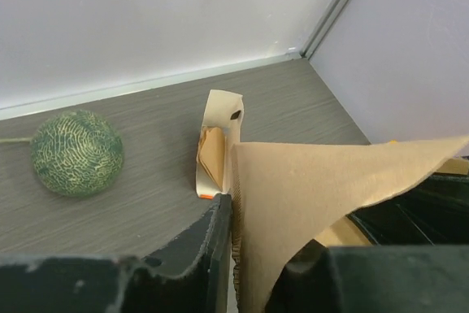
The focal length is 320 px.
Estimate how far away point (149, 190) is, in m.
0.530
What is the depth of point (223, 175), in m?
0.571
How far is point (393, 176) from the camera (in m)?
0.096
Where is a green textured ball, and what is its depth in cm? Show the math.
Position in the image: (76, 147)
Edges: (77, 110), (77, 196)
Apparent span = 196 - 110 = 86 px
Actual span ~ 11.5 cm
Distance from the camera = focal length * actual span / apparent span = 320 * 11.5 / 86 = 42.8 cm
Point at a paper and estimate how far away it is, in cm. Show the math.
Position in the image: (224, 108)
Edges: (210, 197), (227, 91)
Apparent span = sqrt((227 - 210)**2 + (197 - 91)**2) = 107 px
Actual span ~ 18.4 cm
Distance from the camera = focal length * actual span / apparent span = 320 * 18.4 / 107 = 55.0 cm
